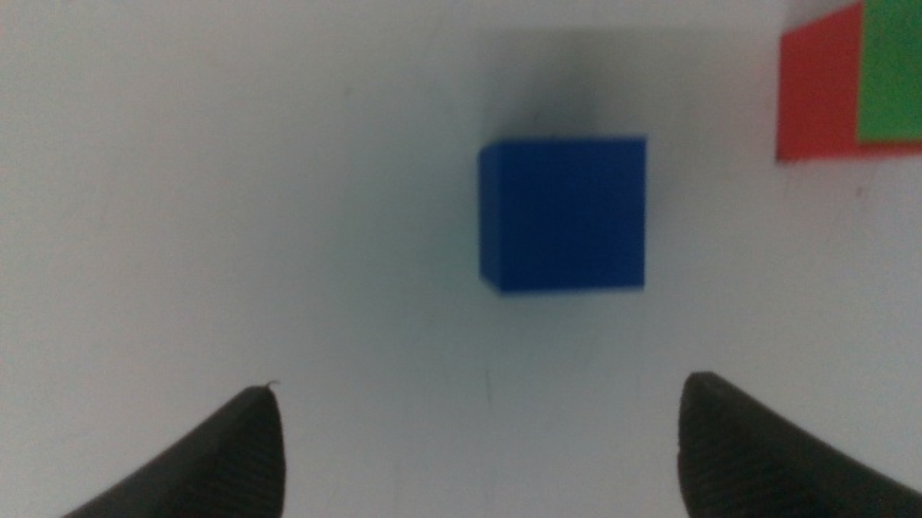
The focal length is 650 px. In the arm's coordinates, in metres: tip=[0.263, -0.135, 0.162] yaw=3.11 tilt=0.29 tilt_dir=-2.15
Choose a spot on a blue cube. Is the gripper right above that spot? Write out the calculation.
Blue cube: pixel (562, 186)
Spot straight below the gripper: (417, 296)
Gap right in the image ~ 0.046 m
Gap up in the image ~ 0.042 m
Image right, in the arm's axes = (cos(yaw), sin(yaw)) = (cos(3.11), sin(3.11)) = (-1.000, 0.032)
Image up, in the arm's axes = (-sin(yaw), cos(yaw)) = (-0.032, -1.000)
Move = gap right * image right + gap up * image up = 0.046 * (-1.000, 0.032) + 0.042 * (-0.032, -1.000) = (-0.047, -0.041) m
Target = tip + move = (0.263, -0.135) + (-0.047, -0.041) = (0.216, -0.176) m
Length of the move = sqrt((-0.047)**2 + (-0.041)**2) = 0.062 m
Lined up (within 0.02 m)? 0.062 >= 0.02, so no
